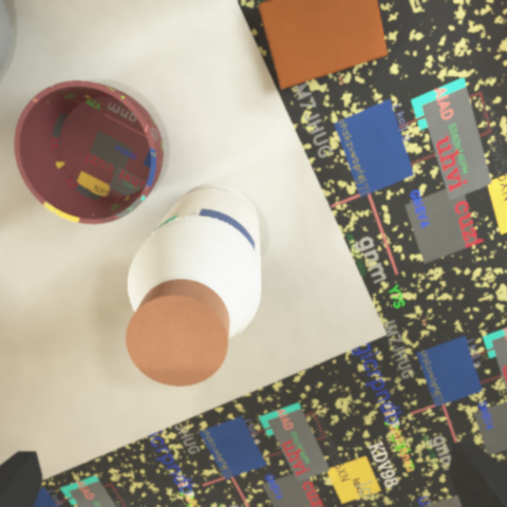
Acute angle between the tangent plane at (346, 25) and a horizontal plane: 0°
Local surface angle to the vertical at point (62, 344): 90°
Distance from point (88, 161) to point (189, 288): 14.6 centimeters
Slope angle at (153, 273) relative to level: 65°
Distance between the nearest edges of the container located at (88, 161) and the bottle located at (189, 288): 1.3 centimeters
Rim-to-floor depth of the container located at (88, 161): 3.6 centimeters
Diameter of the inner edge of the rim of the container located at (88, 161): 6.0 centimeters
